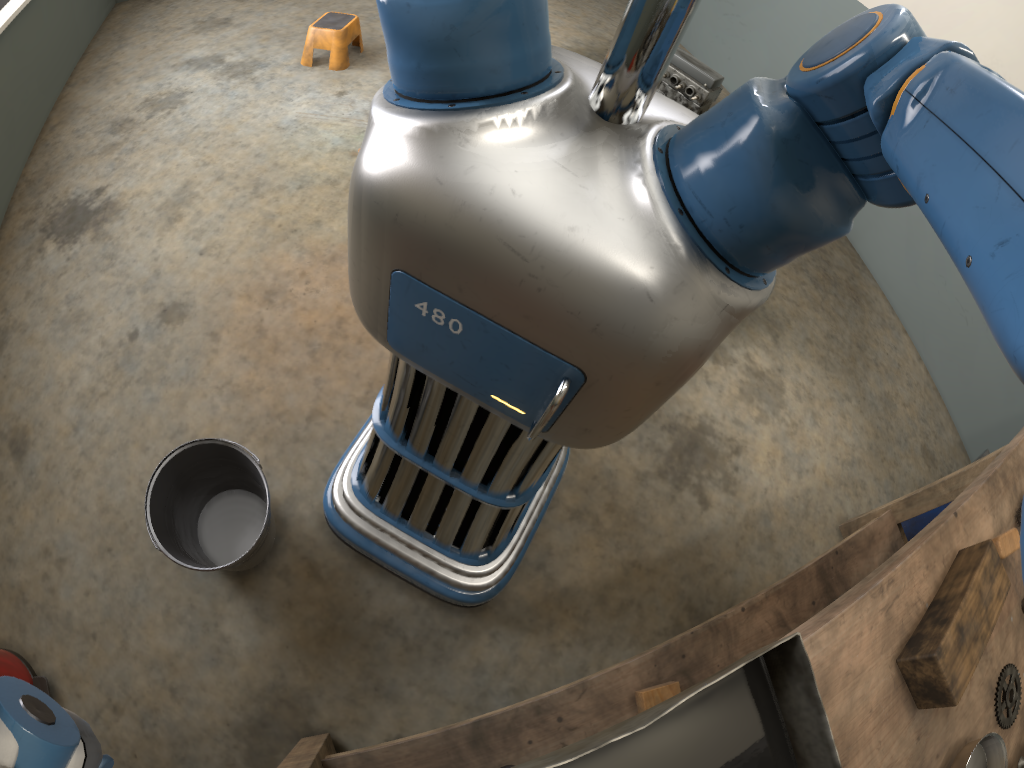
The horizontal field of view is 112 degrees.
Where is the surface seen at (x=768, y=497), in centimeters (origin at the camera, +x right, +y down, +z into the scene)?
(83.0, 36.7, 153.1)

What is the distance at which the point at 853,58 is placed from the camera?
21.7 centimetres

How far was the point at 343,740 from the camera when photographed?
3.139 ft

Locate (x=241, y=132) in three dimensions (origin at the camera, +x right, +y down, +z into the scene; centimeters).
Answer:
(-109.0, -101.3, 175.1)

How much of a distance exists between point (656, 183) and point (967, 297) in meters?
2.607

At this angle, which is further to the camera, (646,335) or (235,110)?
(235,110)

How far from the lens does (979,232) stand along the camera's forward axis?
0.120m

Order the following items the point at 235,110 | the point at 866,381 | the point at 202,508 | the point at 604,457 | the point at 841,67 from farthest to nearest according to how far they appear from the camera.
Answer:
the point at 866,381 → the point at 235,110 → the point at 604,457 → the point at 202,508 → the point at 841,67

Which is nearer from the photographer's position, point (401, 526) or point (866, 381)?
point (401, 526)

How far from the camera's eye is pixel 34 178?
1418mm

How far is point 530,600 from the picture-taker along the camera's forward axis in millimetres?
1223

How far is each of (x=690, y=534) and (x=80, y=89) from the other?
10.899 feet

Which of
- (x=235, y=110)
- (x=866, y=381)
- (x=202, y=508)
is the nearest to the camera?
(x=202, y=508)

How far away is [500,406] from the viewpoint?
0.506 meters

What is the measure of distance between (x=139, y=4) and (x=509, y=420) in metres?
3.900

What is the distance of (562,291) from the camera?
14.24 inches

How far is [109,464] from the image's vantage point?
1092 millimetres

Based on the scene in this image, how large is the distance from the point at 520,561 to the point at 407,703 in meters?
0.435

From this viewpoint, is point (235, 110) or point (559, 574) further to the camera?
point (235, 110)

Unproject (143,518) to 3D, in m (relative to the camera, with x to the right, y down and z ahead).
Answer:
(-0.926, 0.338, 1.063)

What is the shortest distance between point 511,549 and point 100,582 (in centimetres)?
103.5

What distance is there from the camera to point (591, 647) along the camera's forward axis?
1197 millimetres

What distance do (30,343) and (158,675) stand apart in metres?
1.091
